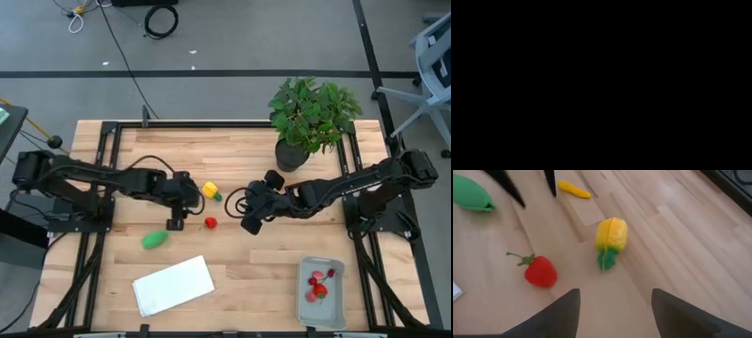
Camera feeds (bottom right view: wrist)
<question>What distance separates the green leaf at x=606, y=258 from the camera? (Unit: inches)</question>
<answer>10.4</answer>
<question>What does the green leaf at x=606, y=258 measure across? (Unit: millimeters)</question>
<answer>25</answer>
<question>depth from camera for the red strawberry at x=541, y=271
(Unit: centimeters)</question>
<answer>24.4</answer>
